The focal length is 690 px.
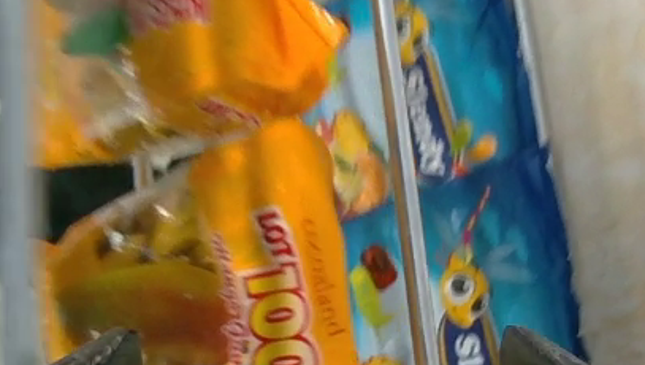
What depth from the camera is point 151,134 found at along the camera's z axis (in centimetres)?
29.7

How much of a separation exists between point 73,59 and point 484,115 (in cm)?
22.4

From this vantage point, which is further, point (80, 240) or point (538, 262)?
point (538, 262)

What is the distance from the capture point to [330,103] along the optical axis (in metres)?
0.468

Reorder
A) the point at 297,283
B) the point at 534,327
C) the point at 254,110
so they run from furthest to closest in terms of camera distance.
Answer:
the point at 534,327 → the point at 254,110 → the point at 297,283

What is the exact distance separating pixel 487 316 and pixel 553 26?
0.198 meters

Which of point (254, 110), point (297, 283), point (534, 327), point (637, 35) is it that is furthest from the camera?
point (637, 35)

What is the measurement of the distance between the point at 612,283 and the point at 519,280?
0.070 meters

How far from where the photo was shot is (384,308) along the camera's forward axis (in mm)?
418

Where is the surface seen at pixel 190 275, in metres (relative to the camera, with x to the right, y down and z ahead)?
(-0.051, 0.037, 0.268)

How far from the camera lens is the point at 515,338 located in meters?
0.137

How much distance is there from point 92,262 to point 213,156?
0.224 ft

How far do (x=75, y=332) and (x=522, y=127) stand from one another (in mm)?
267

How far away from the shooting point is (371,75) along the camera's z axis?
17.29 inches

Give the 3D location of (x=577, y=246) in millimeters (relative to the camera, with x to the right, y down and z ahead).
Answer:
(157, 40, 416)

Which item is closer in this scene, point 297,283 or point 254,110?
point 297,283

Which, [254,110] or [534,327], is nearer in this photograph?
[254,110]

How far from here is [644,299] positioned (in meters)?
0.386

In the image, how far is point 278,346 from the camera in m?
0.243

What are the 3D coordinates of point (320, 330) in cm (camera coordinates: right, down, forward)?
(0.0, 5.2, 23.9)

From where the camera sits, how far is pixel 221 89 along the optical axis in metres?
0.264

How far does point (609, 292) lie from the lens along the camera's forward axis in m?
0.399
